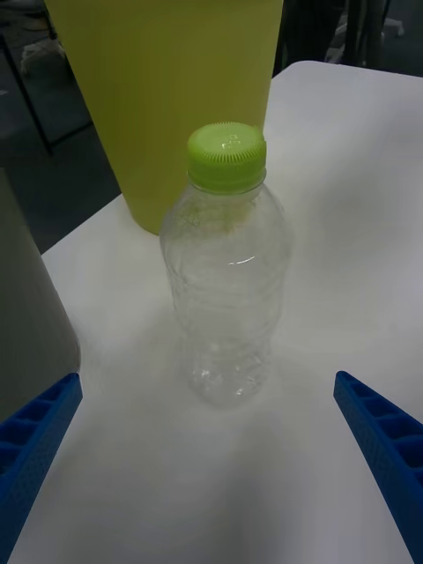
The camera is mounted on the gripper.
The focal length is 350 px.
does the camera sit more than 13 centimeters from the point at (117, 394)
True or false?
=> True.
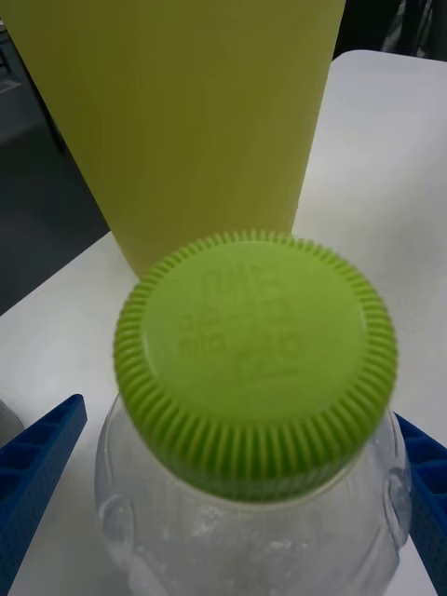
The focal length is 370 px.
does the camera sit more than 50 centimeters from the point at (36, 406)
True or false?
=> False.
